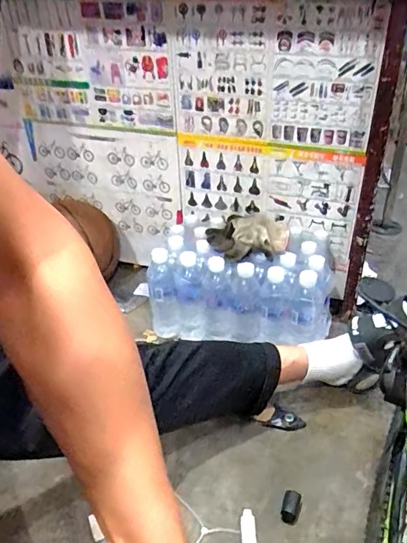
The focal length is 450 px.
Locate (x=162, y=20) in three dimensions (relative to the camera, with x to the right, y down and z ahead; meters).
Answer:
(-0.079, -0.496, 0.910)

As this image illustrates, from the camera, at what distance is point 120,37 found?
38.07 inches

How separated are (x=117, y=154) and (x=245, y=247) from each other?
1.461ft

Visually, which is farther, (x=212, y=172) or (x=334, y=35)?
(x=212, y=172)

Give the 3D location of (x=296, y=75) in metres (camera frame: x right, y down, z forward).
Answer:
(0.184, -0.385, 0.881)

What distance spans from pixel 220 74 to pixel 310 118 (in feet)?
0.67

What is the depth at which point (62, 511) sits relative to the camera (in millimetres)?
703

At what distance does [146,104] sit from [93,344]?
2.726 ft

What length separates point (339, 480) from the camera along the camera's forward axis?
71.6cm

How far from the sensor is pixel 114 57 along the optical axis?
1.00 meters

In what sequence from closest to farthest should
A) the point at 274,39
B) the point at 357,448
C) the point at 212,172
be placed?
the point at 357,448 < the point at 274,39 < the point at 212,172

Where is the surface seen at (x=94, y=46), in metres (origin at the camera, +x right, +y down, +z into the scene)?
(-0.232, -0.485, 1.002)

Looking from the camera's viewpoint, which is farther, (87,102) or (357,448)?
(87,102)

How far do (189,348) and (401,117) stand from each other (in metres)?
2.41

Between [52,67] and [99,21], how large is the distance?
169 mm

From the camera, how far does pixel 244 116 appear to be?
0.97 meters

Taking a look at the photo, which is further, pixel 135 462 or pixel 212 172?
pixel 212 172

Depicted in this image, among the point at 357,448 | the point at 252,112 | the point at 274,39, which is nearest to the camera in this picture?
the point at 357,448

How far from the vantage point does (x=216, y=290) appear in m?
0.94

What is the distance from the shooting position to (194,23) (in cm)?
89.5

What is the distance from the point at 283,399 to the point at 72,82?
2.772 feet

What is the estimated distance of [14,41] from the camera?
3.496ft

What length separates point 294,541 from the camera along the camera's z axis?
2.139 feet
